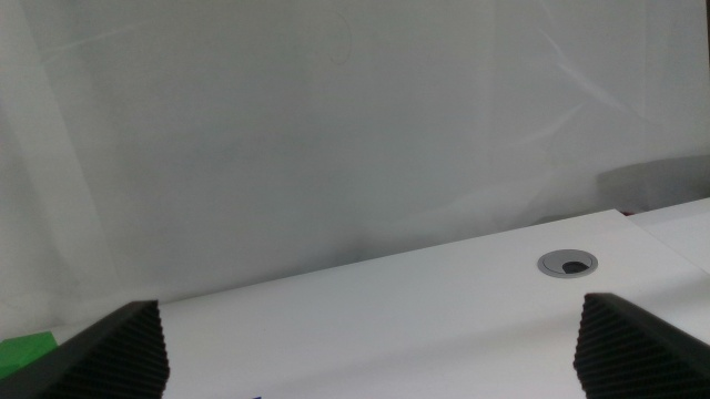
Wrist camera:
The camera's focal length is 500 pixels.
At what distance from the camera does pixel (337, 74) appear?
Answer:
559 mm.
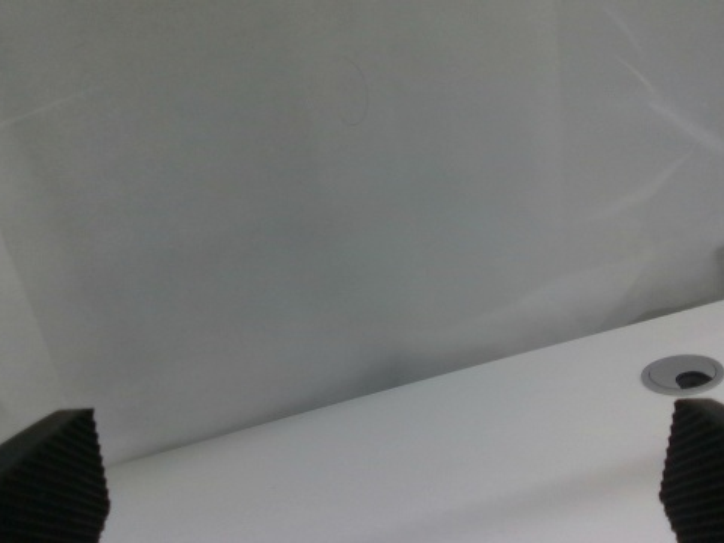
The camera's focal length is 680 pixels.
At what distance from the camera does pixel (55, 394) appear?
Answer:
610 mm.
